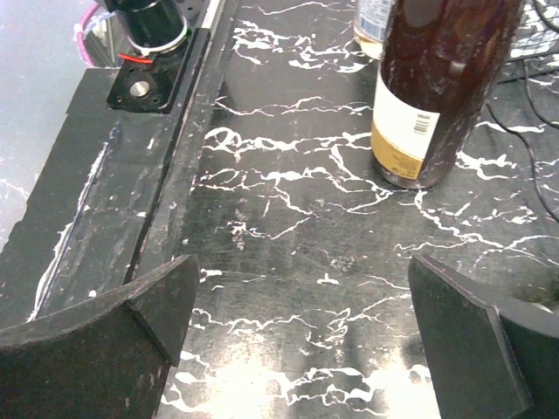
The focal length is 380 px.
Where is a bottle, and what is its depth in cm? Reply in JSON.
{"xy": [450, 35], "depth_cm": 19.0}
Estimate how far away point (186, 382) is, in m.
0.275
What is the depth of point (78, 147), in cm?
37.5
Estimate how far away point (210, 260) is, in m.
0.315
